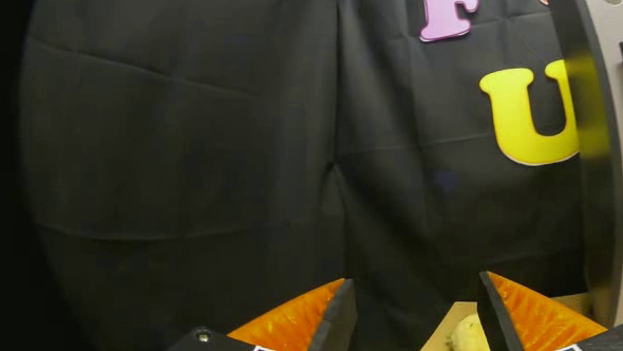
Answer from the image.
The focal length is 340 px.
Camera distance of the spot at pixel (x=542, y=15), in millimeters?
That's 708 millimeters.
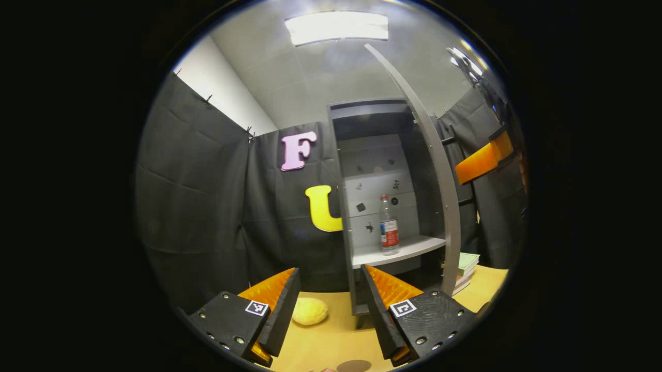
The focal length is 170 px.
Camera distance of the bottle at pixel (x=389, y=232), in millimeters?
That's 473 millimeters.
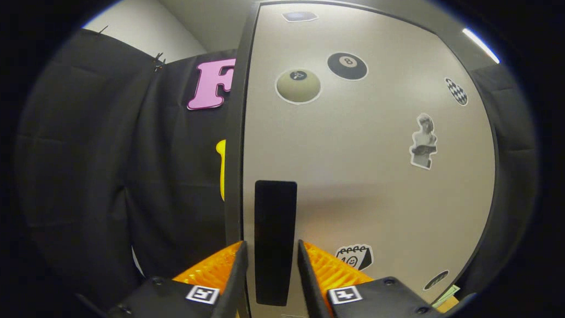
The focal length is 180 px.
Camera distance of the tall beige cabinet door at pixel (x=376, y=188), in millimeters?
That's 136 millimeters.
